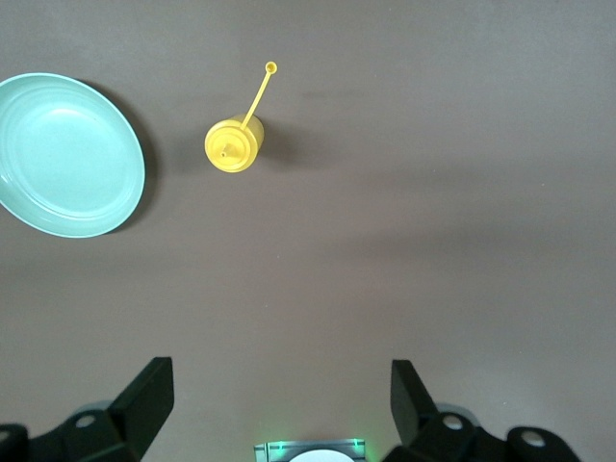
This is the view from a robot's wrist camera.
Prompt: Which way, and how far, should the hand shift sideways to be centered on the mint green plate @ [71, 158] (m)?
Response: 0.288m left

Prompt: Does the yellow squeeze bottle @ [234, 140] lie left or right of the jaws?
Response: left

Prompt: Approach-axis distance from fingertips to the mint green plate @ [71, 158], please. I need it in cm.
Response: ~32.2cm

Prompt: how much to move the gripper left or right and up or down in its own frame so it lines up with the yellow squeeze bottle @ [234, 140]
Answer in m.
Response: 0.055m left; 0.122m up

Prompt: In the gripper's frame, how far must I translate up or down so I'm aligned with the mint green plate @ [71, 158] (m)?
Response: 0.118m up

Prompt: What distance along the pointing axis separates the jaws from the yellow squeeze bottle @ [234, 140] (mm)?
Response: ~182mm

